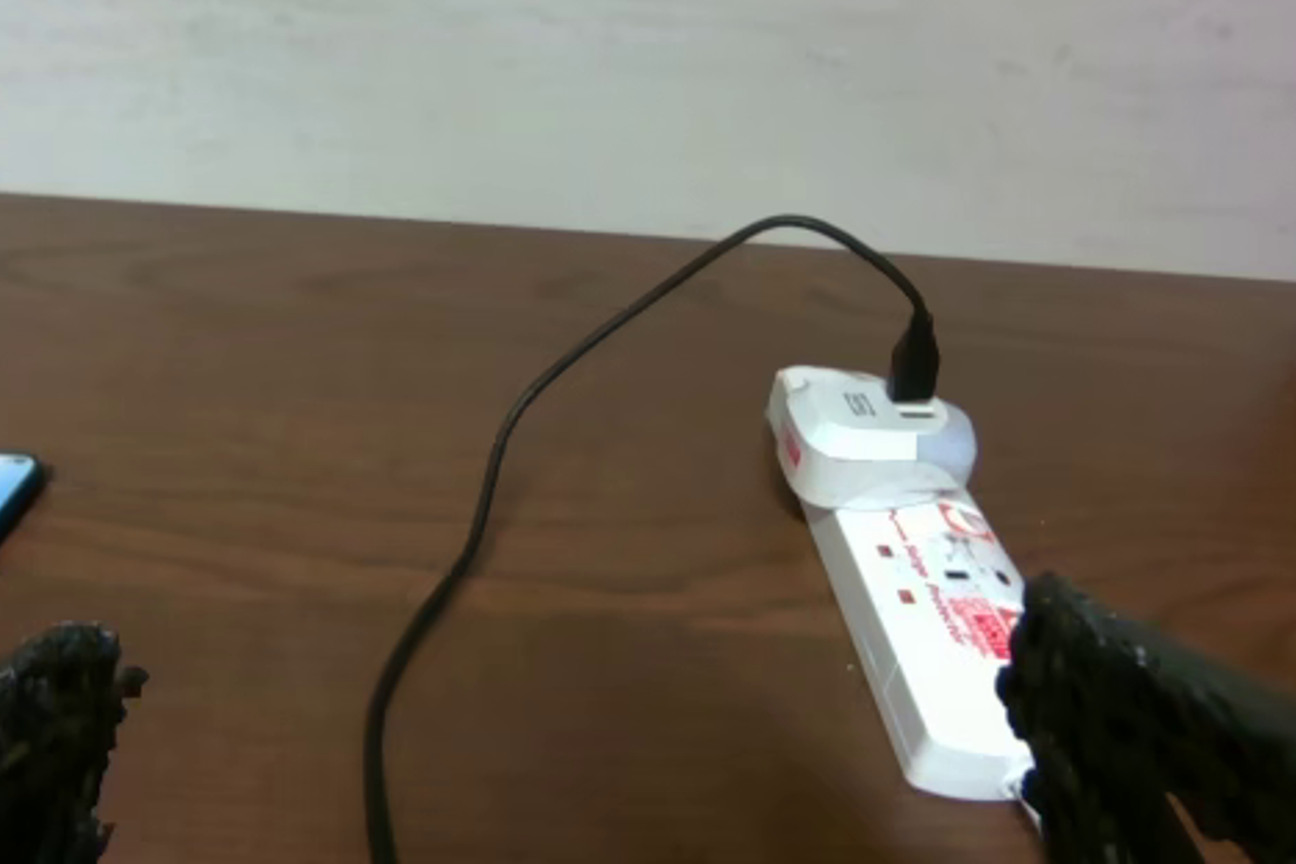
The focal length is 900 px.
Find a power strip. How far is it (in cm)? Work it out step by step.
Position in the image: (876, 452)
Edges: (840, 607), (1000, 543)
Apparent size = sqrt((1000 - 840)**2 + (607 - 543)**2) = 172 px
True size ~ 6.5 cm
Depth = focal length * true size / apparent size = 900 * 6.5 / 172 = 34.0 cm
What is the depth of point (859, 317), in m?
0.531
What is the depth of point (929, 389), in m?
0.370
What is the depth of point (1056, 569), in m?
0.354
